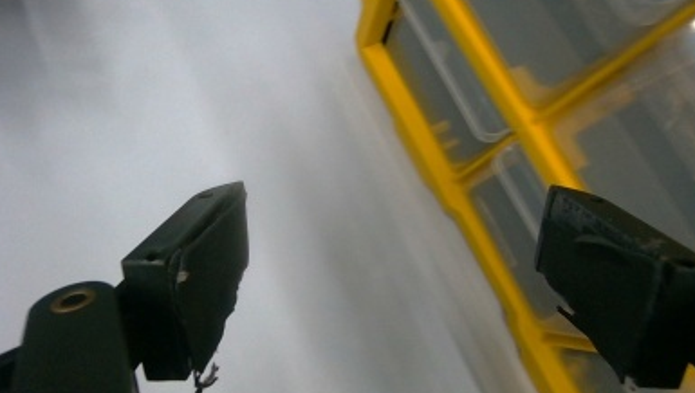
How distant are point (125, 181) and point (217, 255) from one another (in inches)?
8.97

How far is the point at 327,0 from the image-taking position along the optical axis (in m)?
0.332

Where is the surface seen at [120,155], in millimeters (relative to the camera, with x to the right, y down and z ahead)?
(-158, -28, 274)

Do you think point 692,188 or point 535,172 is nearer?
point 692,188

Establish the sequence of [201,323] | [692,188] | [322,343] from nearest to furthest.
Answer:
[201,323] < [692,188] < [322,343]

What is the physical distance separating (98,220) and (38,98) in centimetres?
10.2

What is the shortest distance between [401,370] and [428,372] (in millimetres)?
19

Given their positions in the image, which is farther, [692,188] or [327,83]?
[327,83]

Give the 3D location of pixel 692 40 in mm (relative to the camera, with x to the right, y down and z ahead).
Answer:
(103, -47, 114)

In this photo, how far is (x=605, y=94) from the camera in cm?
15.0

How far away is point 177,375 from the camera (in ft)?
0.236

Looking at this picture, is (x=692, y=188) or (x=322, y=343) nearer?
(x=692, y=188)

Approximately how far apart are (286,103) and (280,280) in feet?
0.437

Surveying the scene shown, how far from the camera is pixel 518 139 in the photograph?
19.5 centimetres

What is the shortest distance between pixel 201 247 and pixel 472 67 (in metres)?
0.178

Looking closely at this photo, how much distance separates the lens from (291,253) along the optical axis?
0.274 m

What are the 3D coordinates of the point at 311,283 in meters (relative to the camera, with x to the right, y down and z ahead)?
(-0.025, 0.060, 0.271)

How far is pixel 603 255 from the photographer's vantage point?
0.075 m

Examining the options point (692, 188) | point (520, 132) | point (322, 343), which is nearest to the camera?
point (692, 188)

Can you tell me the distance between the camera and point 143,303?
2.65 inches

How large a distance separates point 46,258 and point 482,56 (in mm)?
287

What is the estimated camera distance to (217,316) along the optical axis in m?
0.081

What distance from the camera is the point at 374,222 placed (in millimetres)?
288
